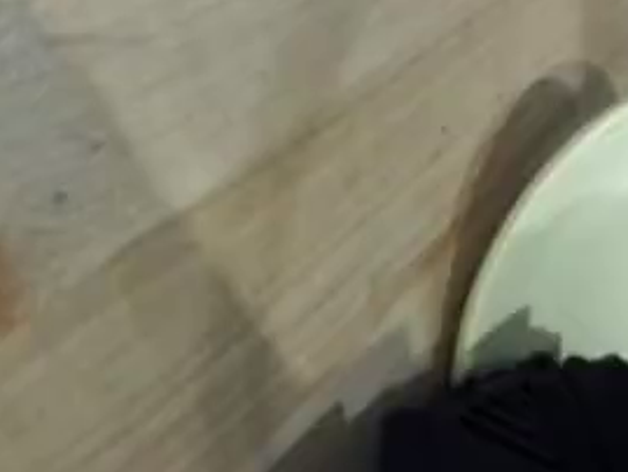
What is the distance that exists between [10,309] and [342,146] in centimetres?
6.3

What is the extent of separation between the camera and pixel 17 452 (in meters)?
0.10

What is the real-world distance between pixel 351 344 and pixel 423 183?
0.113ft

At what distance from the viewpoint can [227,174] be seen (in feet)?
0.40

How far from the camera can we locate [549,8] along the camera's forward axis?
0.633 ft

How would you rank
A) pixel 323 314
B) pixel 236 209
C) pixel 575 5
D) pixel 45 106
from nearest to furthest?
1. pixel 45 106
2. pixel 236 209
3. pixel 323 314
4. pixel 575 5

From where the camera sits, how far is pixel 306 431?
0.481 feet

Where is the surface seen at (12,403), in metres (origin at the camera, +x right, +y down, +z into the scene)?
(-0.035, 0.020, 0.100)

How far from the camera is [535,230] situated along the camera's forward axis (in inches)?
7.46

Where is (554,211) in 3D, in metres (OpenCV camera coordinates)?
(0.054, -0.005, 0.188)

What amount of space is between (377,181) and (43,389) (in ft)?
0.23

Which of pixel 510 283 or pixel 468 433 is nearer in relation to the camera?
pixel 468 433

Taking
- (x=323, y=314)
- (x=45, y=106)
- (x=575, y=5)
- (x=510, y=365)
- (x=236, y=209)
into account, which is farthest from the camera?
(x=575, y=5)

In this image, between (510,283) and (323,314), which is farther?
(510,283)

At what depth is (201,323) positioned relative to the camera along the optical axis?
0.12 meters

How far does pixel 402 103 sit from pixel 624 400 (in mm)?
72

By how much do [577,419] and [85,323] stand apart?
0.10 metres

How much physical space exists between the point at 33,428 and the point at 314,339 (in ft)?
0.17

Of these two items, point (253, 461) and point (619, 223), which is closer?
point (253, 461)

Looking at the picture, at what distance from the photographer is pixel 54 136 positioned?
9.9 cm

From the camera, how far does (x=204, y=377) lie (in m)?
0.12

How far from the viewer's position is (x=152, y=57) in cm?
10.9

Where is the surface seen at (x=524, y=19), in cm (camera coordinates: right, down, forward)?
(4.5, -4.6, 18.5)
